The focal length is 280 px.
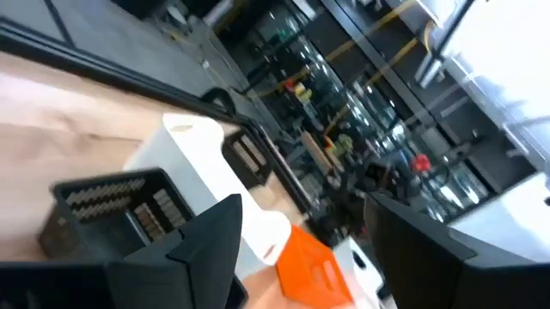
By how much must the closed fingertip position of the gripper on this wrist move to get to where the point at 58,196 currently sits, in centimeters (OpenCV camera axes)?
(-14.9, 0.5, 6.4)

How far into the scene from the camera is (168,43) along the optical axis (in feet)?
11.742

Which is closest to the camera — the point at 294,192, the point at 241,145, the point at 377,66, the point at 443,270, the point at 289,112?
the point at 443,270

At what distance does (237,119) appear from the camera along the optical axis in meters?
0.759

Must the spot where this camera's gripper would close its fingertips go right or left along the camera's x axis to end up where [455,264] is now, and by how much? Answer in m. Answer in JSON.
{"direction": "right", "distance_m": 0.028}

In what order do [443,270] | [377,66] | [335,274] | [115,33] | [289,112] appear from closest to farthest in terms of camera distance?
1. [443,270]
2. [335,274]
3. [115,33]
4. [377,66]
5. [289,112]

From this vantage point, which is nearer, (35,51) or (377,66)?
(35,51)

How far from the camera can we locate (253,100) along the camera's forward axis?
5029mm

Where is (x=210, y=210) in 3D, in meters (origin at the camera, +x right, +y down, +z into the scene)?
(-0.021, 0.017, 0.088)

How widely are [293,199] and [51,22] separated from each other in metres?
2.180

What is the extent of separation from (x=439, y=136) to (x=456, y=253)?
15.497ft

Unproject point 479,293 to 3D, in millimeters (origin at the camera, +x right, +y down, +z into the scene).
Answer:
(39, 26, 53)

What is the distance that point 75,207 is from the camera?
207mm

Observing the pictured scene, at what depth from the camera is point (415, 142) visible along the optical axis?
4.265 meters

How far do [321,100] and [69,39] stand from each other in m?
3.464

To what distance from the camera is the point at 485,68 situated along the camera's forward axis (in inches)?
122.63

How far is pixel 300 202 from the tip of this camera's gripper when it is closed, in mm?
691

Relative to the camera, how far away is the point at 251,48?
474.0 cm

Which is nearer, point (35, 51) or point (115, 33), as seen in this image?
point (35, 51)

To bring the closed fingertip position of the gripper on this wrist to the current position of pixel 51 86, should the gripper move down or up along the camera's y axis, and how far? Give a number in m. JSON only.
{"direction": "up", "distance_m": 0.097}

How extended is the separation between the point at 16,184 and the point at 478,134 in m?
4.677

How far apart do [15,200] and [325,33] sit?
470.2 cm

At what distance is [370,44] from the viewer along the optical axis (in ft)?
13.641

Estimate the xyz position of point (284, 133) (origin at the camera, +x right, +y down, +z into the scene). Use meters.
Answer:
(0.114, -0.438, 5.109)

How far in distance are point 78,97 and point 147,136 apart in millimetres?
94

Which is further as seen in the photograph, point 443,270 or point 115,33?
point 115,33

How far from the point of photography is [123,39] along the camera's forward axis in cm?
259.1
